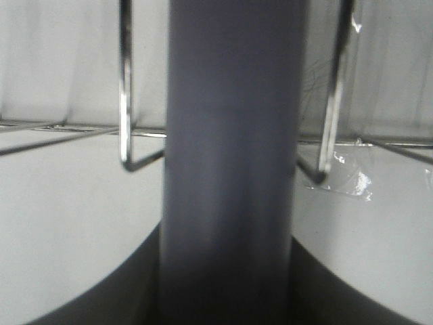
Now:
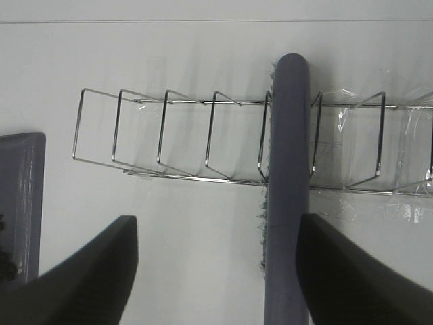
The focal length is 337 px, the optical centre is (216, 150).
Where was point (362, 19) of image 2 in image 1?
out of view
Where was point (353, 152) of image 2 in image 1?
[380, 63]
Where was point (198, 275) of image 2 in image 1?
hidden
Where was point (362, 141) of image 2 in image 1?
[401, 36]
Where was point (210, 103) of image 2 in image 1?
out of view
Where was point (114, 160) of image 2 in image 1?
out of view
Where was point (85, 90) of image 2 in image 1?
out of view
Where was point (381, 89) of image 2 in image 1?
out of view
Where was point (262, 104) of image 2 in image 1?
out of view
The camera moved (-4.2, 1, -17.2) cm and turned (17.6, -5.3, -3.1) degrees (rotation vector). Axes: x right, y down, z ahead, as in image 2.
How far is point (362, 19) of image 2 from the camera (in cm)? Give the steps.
Same point in image 1: out of view, so can't triangulate
Estimated depth ≈ 32.6 cm
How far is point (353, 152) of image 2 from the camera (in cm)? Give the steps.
Same point in image 1: (380, 63)
Lens distortion: small
Corrected for the turn = (380, 63) rotated by (-17.6, 5.3, 3.1) degrees = (417, 177)
Shift in x = 417 - 353 = 64 px
Pixels from centre = 417 - 216 = 201 px
Depth = (focal length * move right - pixels from centre * move ahead) / shift = (337 * (-4.2) - 201 * (-17.2)) / 64 = (-1415.4 - (-3457.2)) / 64 = 2041.8 / 64 = 31.9 cm
